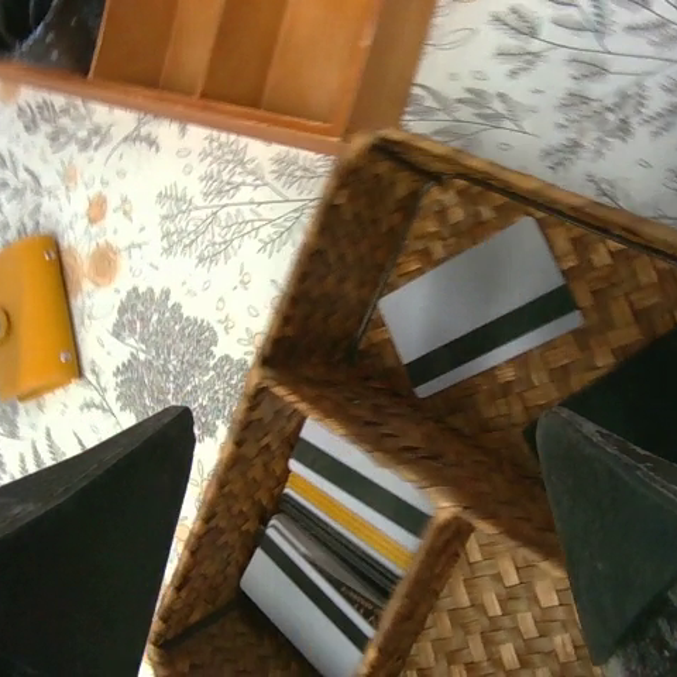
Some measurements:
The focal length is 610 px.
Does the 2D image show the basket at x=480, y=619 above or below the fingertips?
below
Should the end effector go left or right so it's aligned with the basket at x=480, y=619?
right
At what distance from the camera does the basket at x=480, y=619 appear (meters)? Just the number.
0.287
